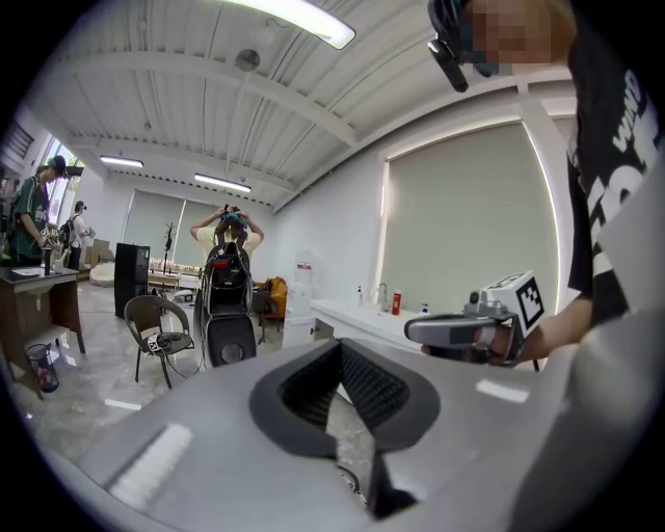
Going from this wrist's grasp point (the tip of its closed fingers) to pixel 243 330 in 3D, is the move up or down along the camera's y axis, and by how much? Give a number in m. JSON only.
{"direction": "down", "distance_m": 0.389}

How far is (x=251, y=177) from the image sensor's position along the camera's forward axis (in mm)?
2593

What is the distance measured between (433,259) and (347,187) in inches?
58.38

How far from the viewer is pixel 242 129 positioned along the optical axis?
160.3 cm

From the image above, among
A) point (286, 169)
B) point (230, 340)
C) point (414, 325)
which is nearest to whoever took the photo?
point (414, 325)

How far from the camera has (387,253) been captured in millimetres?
1585

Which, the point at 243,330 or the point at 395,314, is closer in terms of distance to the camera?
the point at 243,330

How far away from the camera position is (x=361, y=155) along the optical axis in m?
1.904

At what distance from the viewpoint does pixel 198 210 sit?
3.357m

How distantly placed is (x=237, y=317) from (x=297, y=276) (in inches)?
53.07

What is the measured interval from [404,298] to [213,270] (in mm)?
1501

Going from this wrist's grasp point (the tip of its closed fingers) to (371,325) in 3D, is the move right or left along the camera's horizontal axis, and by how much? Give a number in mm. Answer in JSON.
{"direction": "right", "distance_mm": 198}

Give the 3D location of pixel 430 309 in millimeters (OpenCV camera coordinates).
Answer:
(798, 379, 1173)

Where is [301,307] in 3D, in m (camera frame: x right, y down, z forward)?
(-0.469, 0.597, 2.102)

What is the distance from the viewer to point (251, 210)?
13.259 feet

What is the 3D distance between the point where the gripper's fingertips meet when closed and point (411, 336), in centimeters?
10.7

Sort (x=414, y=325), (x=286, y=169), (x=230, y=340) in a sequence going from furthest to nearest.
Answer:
(x=286, y=169) → (x=230, y=340) → (x=414, y=325)

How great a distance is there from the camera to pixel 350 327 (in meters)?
0.981

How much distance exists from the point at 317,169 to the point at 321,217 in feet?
2.951

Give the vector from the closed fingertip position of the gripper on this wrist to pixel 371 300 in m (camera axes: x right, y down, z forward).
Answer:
(0.357, 0.321, 1.441)

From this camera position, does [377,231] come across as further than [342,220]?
No

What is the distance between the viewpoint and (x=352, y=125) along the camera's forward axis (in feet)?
5.070

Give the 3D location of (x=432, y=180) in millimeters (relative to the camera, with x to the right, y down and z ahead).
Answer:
(936, -811, 1263)

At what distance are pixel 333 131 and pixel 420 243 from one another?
1.553 meters

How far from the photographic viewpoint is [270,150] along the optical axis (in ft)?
6.856

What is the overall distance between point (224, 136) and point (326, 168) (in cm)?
170.9
